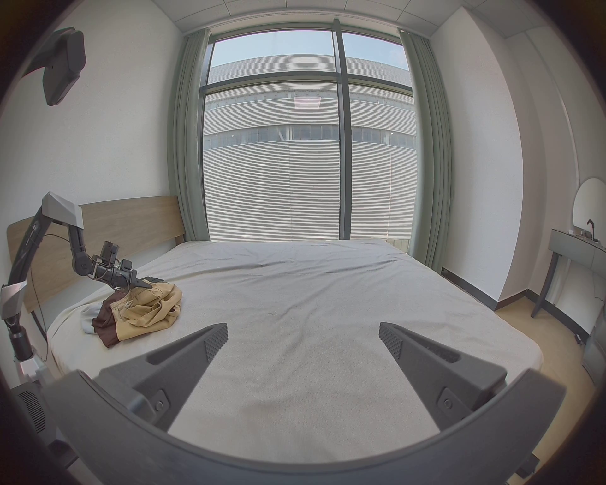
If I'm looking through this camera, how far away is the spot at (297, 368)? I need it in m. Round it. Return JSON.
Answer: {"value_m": 0.33}
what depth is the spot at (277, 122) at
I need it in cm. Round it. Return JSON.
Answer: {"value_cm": 134}
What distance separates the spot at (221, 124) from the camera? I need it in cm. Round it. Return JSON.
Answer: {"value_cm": 132}
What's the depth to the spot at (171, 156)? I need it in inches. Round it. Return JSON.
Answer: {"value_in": 48}
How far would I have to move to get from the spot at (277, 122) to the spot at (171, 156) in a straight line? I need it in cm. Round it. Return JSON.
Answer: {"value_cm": 109}
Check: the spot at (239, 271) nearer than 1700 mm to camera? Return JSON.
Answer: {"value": true}
